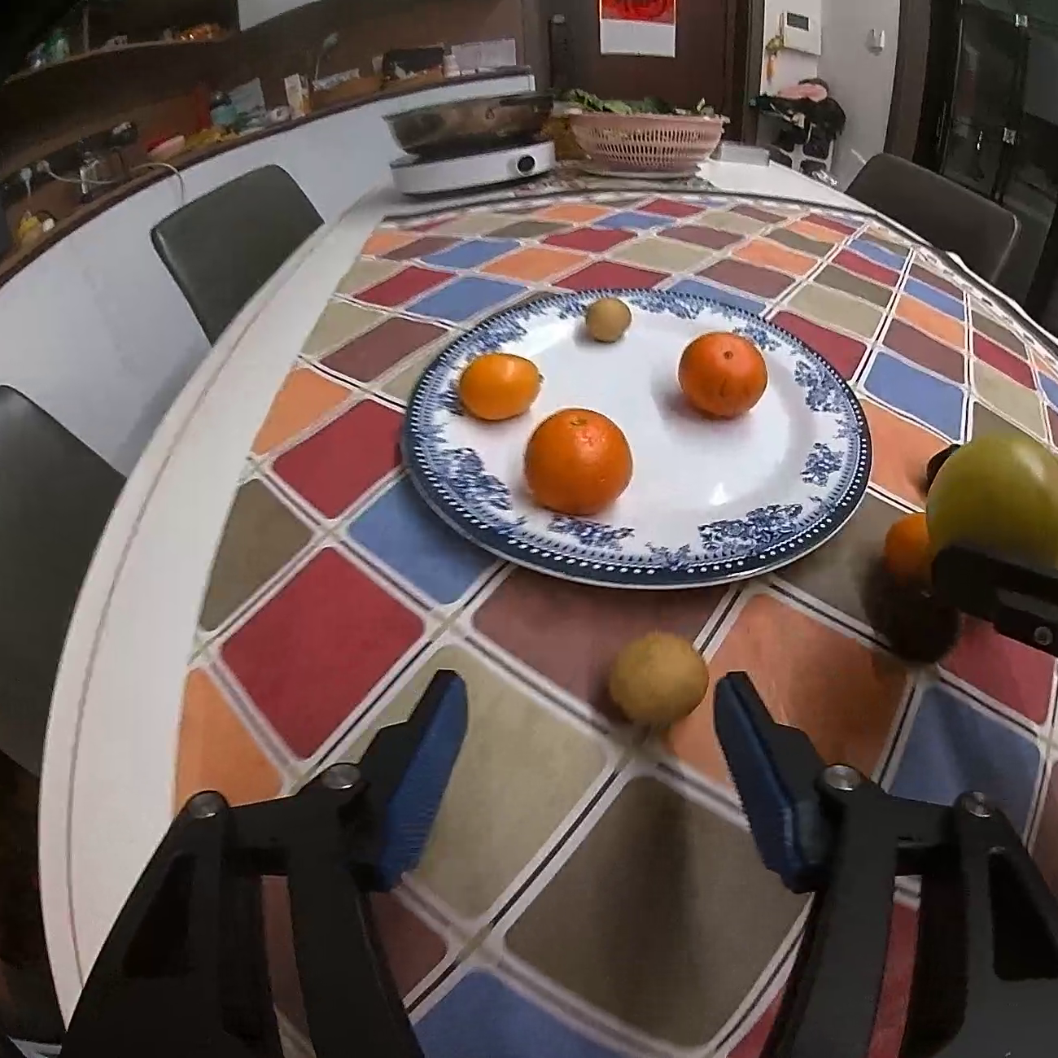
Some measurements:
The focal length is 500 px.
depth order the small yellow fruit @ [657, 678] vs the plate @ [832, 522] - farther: plate
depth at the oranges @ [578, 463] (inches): 6.6
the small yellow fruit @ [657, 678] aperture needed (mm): 28
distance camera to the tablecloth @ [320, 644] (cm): 16.1
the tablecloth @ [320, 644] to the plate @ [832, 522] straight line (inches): 7.6
